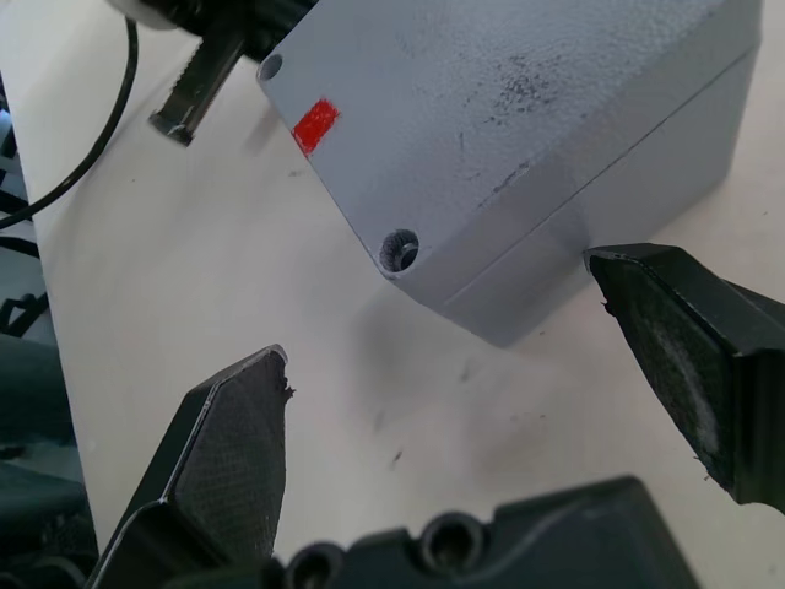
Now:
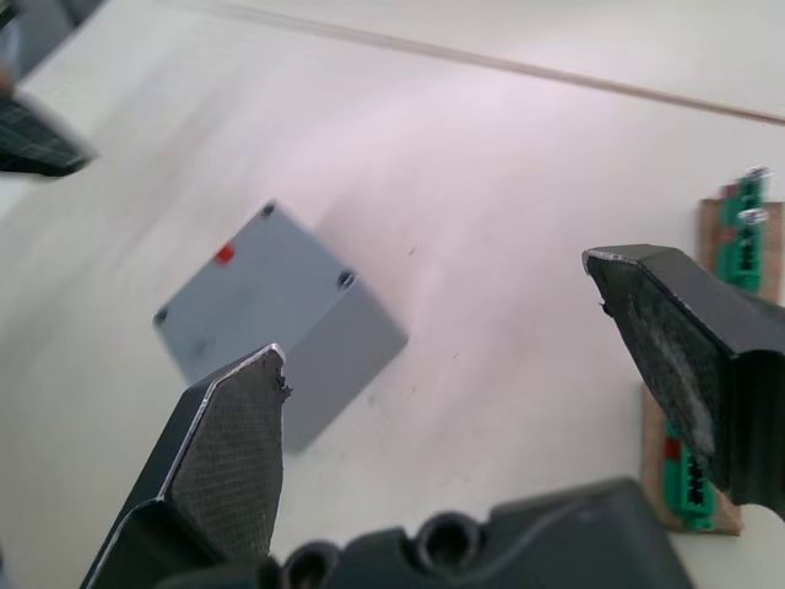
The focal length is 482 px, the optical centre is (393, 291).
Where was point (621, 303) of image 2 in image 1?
on the gripper
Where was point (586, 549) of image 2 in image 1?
on the gripper
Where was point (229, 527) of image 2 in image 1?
on the gripper
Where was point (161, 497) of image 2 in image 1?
on the gripper
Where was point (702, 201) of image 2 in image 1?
out of view
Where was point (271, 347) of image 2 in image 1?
on the gripper
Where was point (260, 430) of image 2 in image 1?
on the gripper
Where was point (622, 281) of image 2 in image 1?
on the gripper
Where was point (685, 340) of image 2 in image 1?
on the gripper
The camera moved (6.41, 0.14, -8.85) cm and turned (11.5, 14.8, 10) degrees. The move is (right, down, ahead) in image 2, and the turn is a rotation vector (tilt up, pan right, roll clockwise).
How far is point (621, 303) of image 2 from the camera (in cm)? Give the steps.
Match in image 1: it moves with the camera, so can't triangulate
Estimated depth ≈ 8.9 cm
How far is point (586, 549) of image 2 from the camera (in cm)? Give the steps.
Match in image 1: it moves with the camera, so can't triangulate
Estimated depth ≈ 4.3 cm
